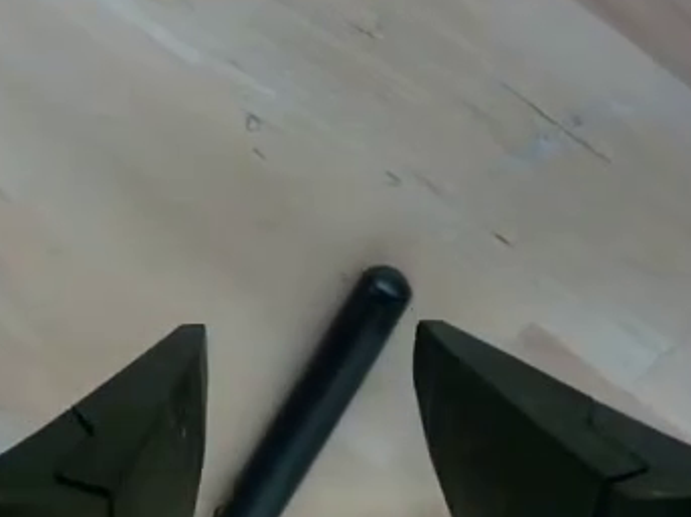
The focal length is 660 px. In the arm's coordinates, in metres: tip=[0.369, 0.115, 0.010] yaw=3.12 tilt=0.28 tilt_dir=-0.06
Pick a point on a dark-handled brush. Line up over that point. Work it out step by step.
Dark-handled brush: pixel (307, 421)
Spot straight below the gripper: (333, 339)
Gap right in the picture ≈ -0.005 m
Gap up in the picture ≈ -0.017 m
Picture right, in the arm's axes = (cos(yaw), sin(yaw)) = (cos(3.12), sin(3.12)) = (-1.000, 0.022)
Picture up, in the arm's axes = (-sin(yaw), cos(yaw)) = (-0.022, -1.000)
Move = gap right × picture right + gap up × picture up = -0.005 × (-1.000, 0.022) + (-0.017) × (-0.022, -1.000) = (0.005, 0.017) m
Target = tip + move = (0.369, 0.115) + (0.005, 0.017) = (0.374, 0.132) m
Length of the move = √(0.005² + 0.017²) = 0.018 m
Lined up to begin with (within 0.02 m)? 0.018 < 0.02, so yes
